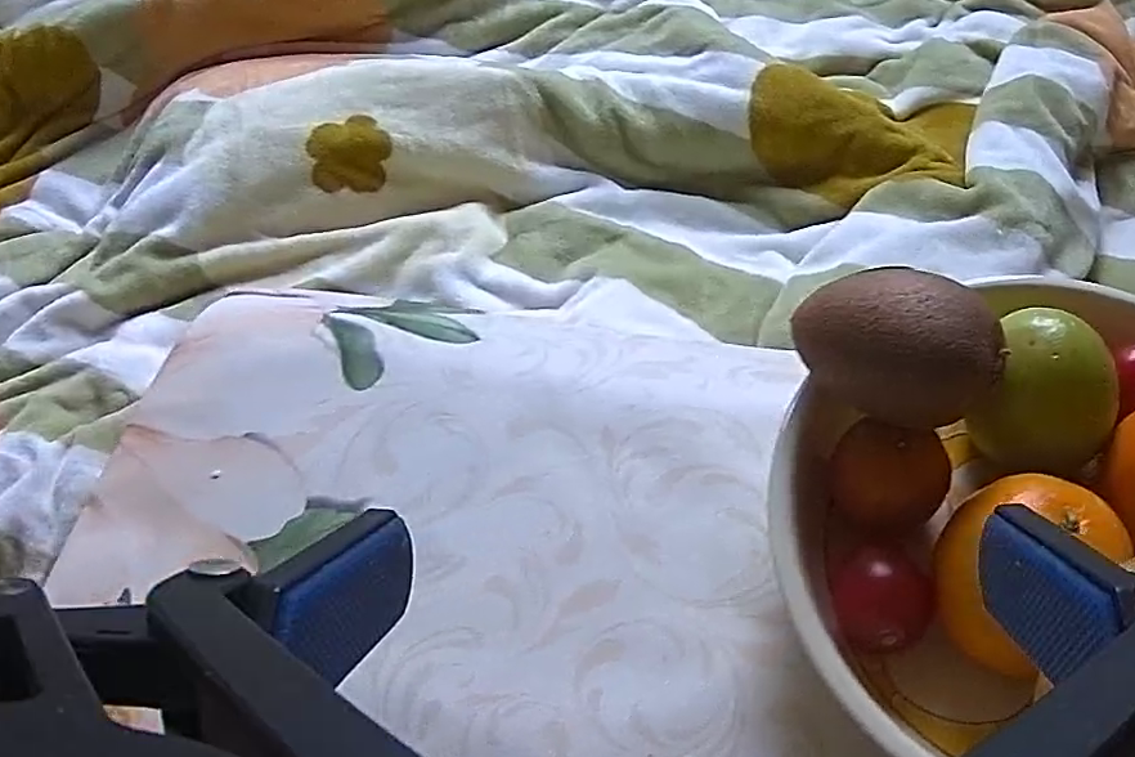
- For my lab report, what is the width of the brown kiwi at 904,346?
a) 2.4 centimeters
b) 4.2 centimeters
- b
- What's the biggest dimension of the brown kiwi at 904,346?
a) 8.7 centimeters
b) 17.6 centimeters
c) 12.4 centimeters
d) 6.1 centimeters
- d
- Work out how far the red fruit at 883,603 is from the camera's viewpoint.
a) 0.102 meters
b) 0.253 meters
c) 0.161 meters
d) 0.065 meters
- b
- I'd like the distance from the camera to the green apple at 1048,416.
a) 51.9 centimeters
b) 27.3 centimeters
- b
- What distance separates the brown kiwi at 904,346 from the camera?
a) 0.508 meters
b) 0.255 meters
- b
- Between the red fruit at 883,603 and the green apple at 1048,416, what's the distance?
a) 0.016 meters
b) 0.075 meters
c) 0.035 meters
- b
